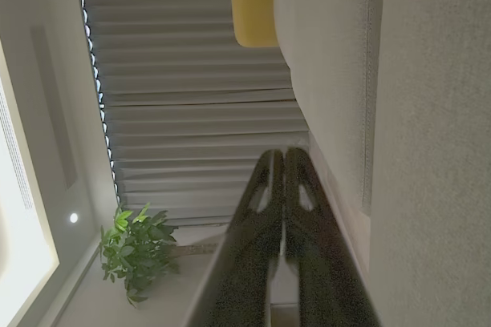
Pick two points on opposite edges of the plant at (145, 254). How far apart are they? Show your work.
Actual size ≈ 58.7 cm
Edge pixels: (101, 261), (172, 251)
Apparent size = sqrt((172 - 101)^2 + (261 - 251)^2) = 72 px
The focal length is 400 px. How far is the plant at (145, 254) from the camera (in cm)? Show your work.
Depth = focal length * actual size / apparent size = 400 * 58.7 / 72 = 326.1 cm
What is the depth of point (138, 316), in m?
3.09
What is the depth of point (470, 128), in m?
0.20
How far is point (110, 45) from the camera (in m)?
3.57
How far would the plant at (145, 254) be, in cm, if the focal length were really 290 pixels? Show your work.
Depth = focal length * actual size / apparent size = 290 * 58.7 / 72 = 236.4 cm
